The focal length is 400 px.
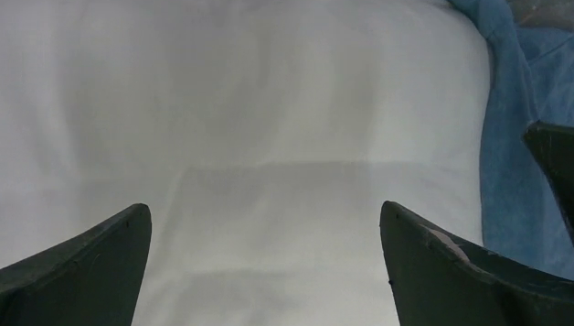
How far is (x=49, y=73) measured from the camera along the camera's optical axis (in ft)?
0.551

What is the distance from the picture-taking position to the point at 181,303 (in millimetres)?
193

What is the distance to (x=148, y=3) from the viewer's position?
186 mm

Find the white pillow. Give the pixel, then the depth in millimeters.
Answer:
[196, 80], 191 millimeters

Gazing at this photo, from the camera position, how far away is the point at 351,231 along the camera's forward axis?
0.791 ft

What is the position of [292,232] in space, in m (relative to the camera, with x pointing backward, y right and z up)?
(-0.219, 0.003, -0.038)

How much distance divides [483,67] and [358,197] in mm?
110

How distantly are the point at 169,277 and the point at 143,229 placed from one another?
64mm

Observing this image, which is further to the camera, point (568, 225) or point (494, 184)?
point (494, 184)

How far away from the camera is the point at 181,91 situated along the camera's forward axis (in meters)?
0.189

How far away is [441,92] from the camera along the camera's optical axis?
234mm

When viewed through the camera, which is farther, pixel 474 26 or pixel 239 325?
pixel 474 26

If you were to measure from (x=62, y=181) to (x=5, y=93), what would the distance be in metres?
0.044

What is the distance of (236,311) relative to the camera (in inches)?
8.12

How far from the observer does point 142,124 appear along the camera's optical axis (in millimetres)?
183

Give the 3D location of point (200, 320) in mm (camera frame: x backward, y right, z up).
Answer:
(-196, -44, -79)

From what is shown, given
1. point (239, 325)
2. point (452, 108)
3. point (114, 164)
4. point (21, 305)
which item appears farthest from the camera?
point (452, 108)

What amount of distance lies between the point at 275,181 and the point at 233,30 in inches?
3.17
